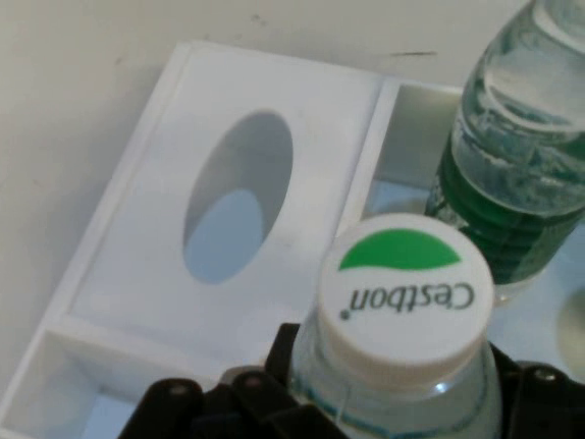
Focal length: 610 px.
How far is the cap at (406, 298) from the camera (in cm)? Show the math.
Actual span ≈ 3.7 cm
Opposite edges: (406, 214), (406, 389)
Span in pixels = 389 - 214 = 175 px
Distance = focal length * actual span / span in pixels = 610 * 3.7 / 175 = 12.9 cm
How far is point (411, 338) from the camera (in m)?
0.115
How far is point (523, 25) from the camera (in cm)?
18.6
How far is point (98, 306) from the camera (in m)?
0.242
